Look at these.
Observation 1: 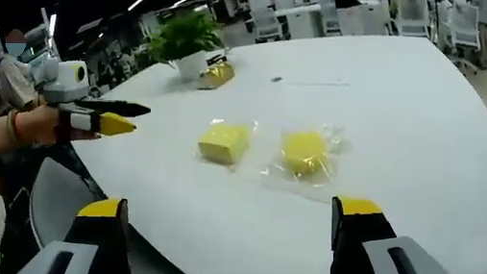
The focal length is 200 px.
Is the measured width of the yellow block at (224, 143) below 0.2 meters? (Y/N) Y
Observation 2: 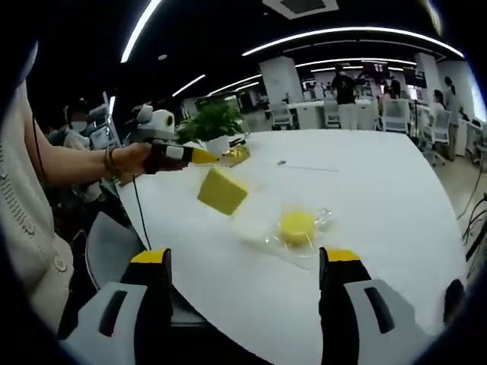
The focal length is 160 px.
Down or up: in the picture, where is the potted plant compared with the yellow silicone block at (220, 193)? Up
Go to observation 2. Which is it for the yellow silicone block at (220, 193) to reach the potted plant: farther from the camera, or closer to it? Farther
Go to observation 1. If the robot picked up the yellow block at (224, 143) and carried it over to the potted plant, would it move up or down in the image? Up
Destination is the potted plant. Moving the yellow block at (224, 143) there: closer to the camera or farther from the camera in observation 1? Farther
